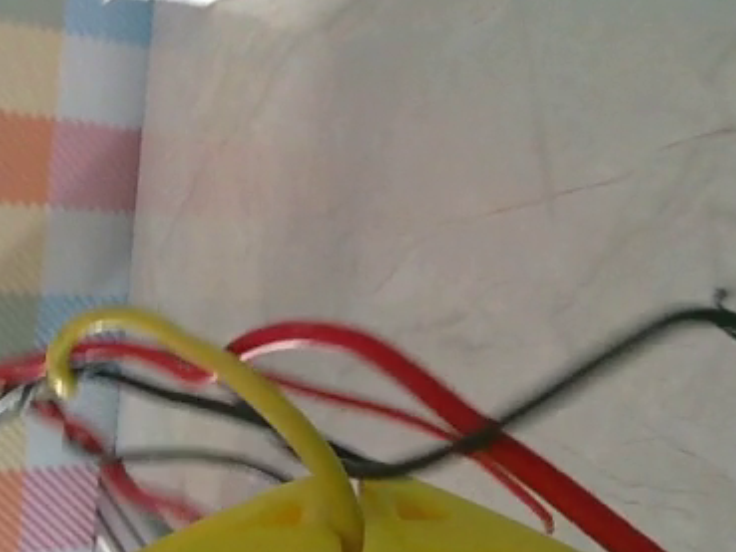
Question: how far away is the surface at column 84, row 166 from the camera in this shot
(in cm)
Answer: 77.5

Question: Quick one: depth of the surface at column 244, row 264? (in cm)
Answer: 51.0

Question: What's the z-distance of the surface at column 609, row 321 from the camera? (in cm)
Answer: 25.4

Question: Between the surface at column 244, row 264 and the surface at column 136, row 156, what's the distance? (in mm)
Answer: 352

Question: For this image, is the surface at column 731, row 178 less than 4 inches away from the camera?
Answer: no

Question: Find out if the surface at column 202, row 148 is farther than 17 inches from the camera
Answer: yes

